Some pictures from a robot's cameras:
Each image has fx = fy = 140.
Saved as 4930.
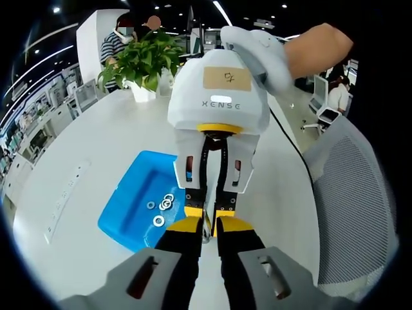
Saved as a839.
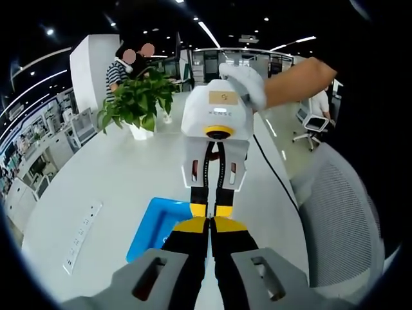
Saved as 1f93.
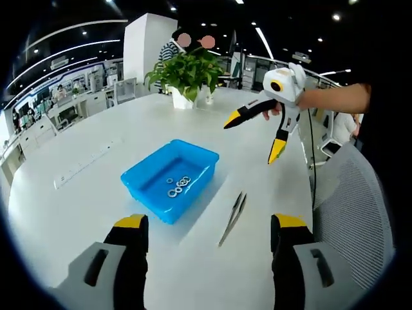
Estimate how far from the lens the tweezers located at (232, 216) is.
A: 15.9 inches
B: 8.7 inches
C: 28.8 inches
B: 8.7 inches
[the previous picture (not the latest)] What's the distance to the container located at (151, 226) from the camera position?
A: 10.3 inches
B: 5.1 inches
A: 10.3 inches
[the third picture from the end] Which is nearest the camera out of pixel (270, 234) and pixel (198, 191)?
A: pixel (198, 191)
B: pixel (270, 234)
A: pixel (198, 191)
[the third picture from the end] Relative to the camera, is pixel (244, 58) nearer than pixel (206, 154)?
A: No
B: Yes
B: Yes
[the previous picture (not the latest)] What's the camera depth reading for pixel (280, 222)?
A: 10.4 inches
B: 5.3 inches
A: 10.4 inches
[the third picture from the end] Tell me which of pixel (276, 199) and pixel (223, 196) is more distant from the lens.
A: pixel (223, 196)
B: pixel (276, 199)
B: pixel (276, 199)
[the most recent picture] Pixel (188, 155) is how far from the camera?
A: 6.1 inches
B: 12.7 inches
B: 12.7 inches
